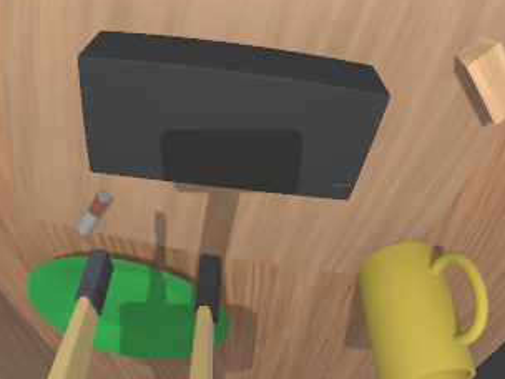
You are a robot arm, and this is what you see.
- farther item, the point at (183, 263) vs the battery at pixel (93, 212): The point at (183, 263).
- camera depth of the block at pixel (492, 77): 7 inches.
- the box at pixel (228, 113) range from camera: 7 inches.
